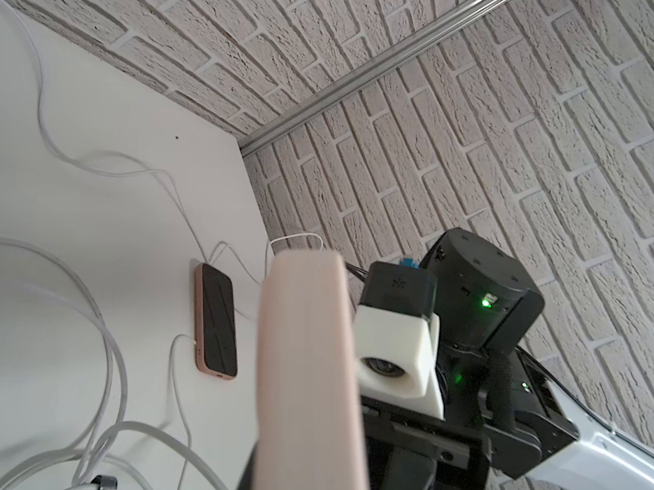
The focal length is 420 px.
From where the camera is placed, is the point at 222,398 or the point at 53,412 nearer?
the point at 53,412

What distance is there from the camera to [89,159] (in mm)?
479

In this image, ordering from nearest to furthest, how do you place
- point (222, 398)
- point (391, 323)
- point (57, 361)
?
point (391, 323) < point (57, 361) < point (222, 398)

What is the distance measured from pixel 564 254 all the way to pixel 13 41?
84.7 cm

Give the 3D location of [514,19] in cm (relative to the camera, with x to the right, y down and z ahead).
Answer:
(34.9, -39.8, 77.9)

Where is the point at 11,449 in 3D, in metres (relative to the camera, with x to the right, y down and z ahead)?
(-0.233, 0.140, 0.306)

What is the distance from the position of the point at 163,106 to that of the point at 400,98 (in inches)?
18.00

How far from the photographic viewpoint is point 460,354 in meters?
0.27

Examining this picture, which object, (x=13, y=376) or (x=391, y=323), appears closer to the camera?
(x=391, y=323)

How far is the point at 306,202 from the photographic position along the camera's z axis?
899mm

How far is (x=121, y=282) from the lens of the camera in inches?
17.95

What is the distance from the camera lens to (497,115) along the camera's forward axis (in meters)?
0.78

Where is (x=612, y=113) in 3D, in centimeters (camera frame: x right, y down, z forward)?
(48.3, -21.2, 72.5)

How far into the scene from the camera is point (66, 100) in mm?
476

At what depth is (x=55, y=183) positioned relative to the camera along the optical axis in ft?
1.39

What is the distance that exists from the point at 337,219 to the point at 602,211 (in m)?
0.47

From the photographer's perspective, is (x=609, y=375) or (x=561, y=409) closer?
(x=561, y=409)

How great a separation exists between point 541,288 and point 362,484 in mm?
781

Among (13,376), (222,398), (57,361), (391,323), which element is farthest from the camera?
(222,398)

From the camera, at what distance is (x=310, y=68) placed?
2.589 ft

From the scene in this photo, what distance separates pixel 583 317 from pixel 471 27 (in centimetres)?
53.2

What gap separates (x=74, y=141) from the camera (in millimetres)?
467

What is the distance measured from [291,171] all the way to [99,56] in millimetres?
435
